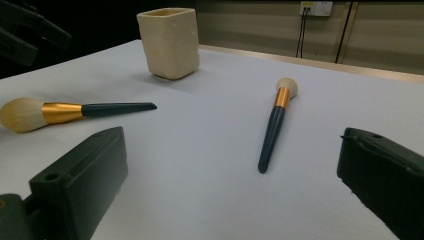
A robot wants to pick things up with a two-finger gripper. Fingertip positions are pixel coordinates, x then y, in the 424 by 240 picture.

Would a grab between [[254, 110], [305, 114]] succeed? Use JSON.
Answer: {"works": true}

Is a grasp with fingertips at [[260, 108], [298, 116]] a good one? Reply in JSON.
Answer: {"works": true}

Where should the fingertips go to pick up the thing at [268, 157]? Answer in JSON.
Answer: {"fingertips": [[260, 117], [293, 124]]}

